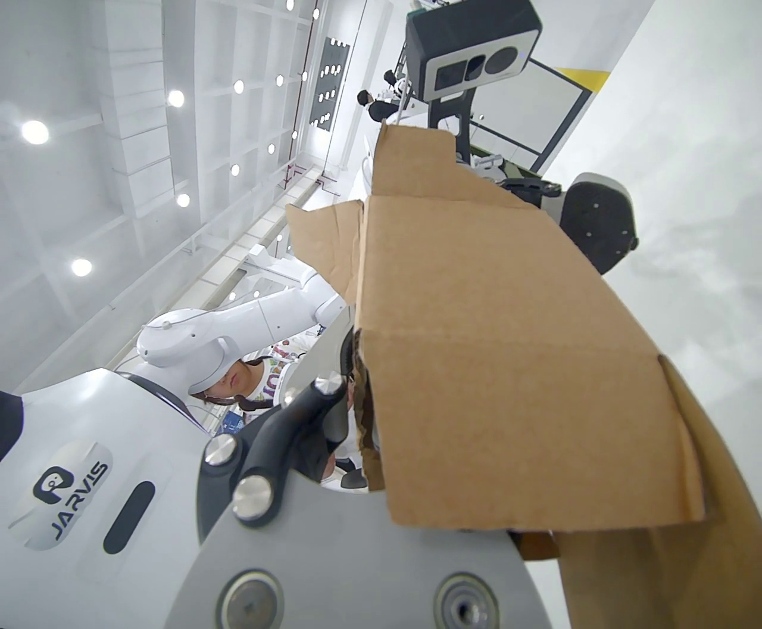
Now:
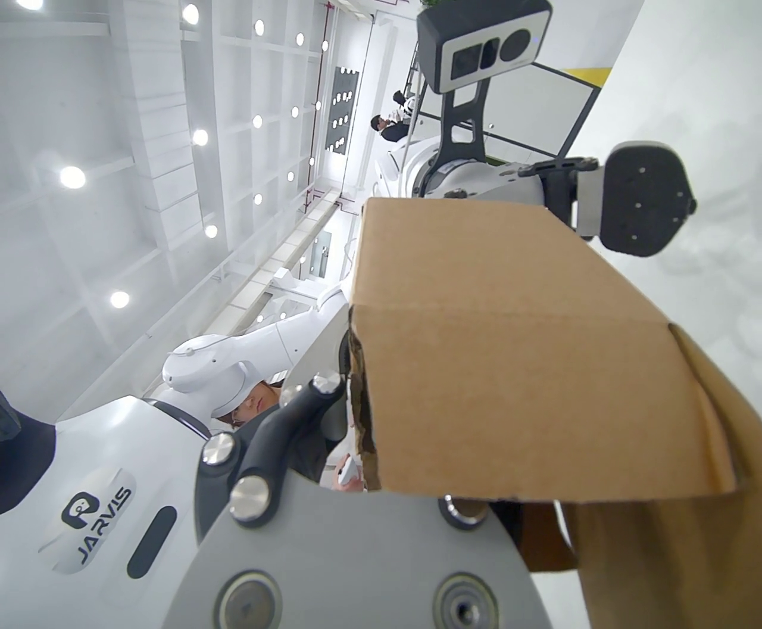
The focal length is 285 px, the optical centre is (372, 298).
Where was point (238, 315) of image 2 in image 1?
[209, 291]
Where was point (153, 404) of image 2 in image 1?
[128, 377]
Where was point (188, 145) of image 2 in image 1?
[162, 105]
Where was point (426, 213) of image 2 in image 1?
moved
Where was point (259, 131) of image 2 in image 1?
[240, 97]
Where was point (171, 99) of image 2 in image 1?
[146, 55]
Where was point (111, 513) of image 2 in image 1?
[86, 488]
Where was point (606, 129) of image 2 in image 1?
[596, 133]
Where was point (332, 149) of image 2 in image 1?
[316, 124]
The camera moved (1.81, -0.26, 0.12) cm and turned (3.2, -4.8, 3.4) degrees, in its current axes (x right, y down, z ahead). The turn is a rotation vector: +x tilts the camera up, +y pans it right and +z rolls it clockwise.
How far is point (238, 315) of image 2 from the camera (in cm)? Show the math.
Match in image 1: (209, 291)
Lens distortion: small
Corrected for the turn = (209, 291) rotated by (-3.2, 4.8, -3.4) degrees = (239, 315)
Disparity in x = 239 - 238 = 1 px, too small to triangulate
Depth ≈ 541.6 cm
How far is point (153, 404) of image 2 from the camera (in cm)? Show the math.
Match in image 1: (128, 377)
Lens distortion: too large to triangulate
Depth ≈ 39.6 cm
